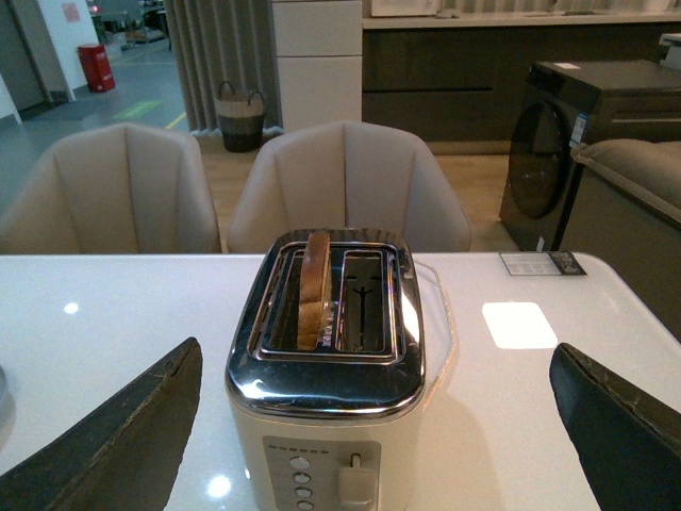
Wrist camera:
(1) Let me know the depth of point <342, 246>.
Solution: 0.447 m.
(2) By what amount is point <460, 245> deeper than the bread at <314, 290>?
Solution: 0.507 m.
(3) So how far away from us is the toaster at <329, 362> in this picture?
Solution: 0.309 m.
(4) Distance of the small label at <544, 264> from the lens?
Solution: 0.754 m.
(5) So how much further back is point <222, 263> than point <164, 309>, then?
Solution: 0.120 m.
(6) Checking: how far is the bread at <314, 290> from the toaster at <329, 362>?
Solution: 0.065 m.
(7) how far away is point <328, 178> from the camera in this shot
Solution: 0.931 m.
(8) How far back from the lens is point <468, 454>?
Solution: 0.453 m.
